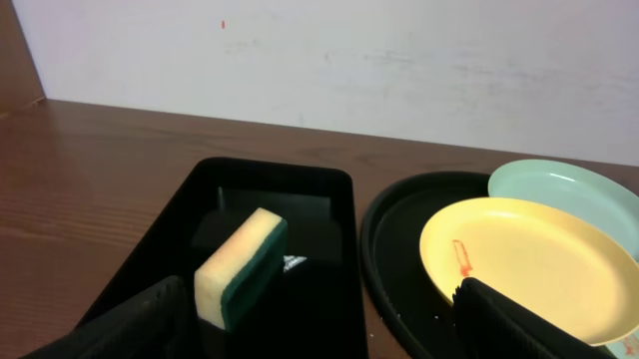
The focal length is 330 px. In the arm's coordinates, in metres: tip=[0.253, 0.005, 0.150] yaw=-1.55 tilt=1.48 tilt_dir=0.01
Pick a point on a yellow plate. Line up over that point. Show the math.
Yellow plate: pixel (519, 260)
Going straight down, the gripper lands: below the picture
Error right in the picture ≈ 0.222 m
Error up in the picture ≈ 0.176 m
Picture right, in the arm's axes = (cos(yaw), sin(yaw)) = (cos(-1.55), sin(-1.55)) = (0.021, -1.000)
Picture up, in the arm's axes = (-sin(yaw), cos(yaw)) = (1.000, 0.021)
Move = error right × picture right + error up × picture up = 0.222 × (0.021, -1.000) + 0.176 × (1.000, 0.021) = (0.181, -0.218) m
Goal = tip + move = (0.253, 0.005) + (0.181, -0.218) = (0.434, -0.213) m
Length of the move = √(0.181² + (-0.218)²) = 0.283 m
Lined up already (within 0.02 m)? 0.283 ≥ 0.02, so no
